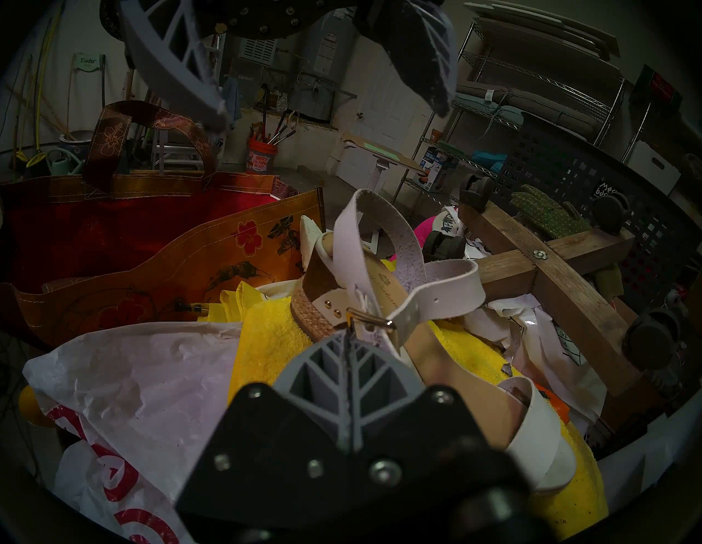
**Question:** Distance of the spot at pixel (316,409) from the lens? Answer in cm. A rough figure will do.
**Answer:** about 7 centimeters

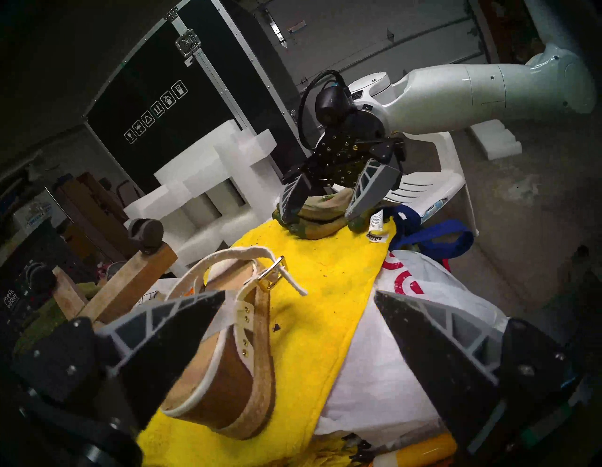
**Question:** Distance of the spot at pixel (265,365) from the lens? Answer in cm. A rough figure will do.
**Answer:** about 17 centimeters

